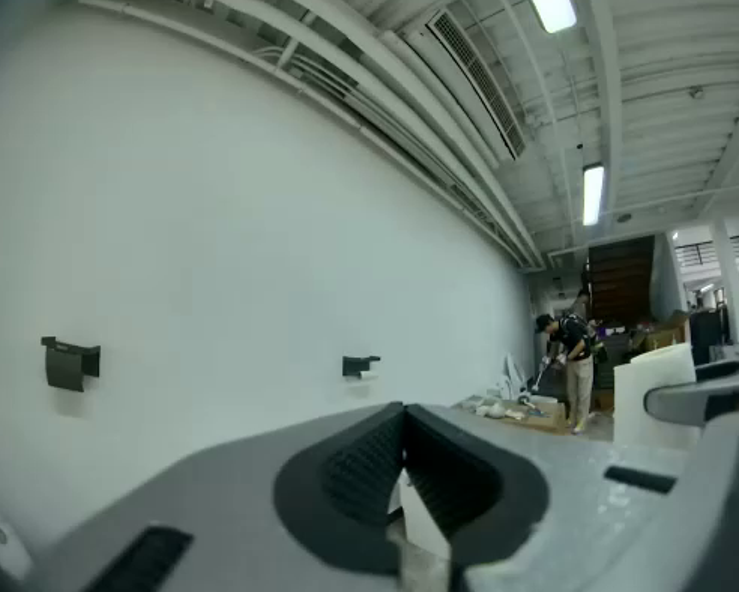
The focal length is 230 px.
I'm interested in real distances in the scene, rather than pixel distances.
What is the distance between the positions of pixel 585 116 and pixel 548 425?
230.3 centimetres

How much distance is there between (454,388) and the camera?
66.01 inches

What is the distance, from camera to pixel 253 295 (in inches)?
33.90

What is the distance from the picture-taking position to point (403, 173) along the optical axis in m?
1.586

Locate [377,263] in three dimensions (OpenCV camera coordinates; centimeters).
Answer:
(4.6, -18.8, 130.7)

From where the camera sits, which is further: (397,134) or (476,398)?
(476,398)

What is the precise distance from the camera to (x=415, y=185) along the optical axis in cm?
167.8

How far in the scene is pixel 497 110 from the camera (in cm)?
105.9

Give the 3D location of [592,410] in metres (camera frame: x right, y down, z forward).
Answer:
(2.923, 1.623, 1.969)

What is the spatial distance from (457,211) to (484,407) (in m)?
1.865

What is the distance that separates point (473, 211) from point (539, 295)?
11.802 feet

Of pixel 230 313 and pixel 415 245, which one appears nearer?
pixel 230 313

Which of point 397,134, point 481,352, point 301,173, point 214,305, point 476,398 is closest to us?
point 214,305

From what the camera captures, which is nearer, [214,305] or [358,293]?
[214,305]

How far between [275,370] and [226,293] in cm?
34.8

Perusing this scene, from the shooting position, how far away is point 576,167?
1.483m

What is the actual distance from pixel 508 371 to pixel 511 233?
1824mm

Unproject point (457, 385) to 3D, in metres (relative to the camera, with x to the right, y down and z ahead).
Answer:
(0.708, 0.753, 1.709)

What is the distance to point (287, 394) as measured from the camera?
88.9cm

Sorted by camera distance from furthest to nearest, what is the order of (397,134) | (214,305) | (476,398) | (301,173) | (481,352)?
(481,352) > (476,398) > (397,134) > (301,173) > (214,305)

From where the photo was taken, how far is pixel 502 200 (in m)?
1.807

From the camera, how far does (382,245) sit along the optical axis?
4.438 feet

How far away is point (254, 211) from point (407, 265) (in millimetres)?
964
